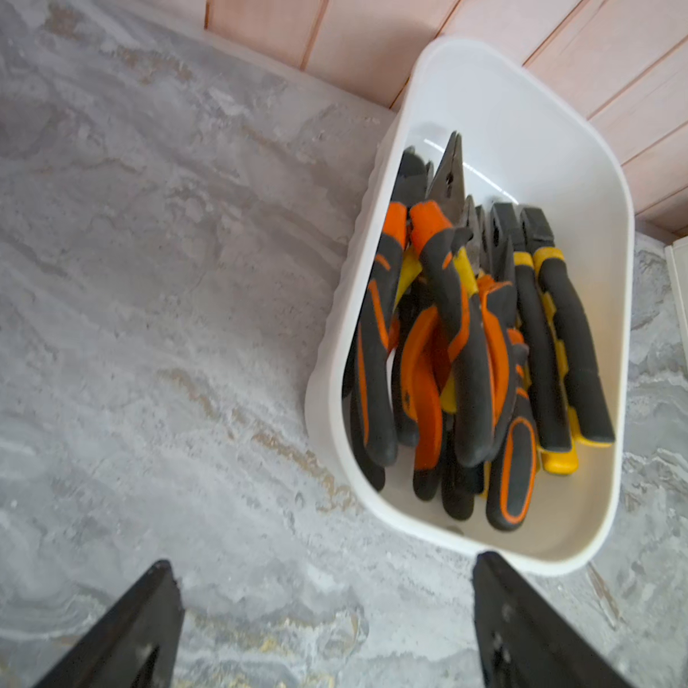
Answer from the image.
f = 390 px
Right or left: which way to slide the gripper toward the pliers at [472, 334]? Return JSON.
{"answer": "right"}

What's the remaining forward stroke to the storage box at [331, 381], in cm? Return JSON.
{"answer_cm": 6.3}

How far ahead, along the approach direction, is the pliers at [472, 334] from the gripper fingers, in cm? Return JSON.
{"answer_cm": 9.0}

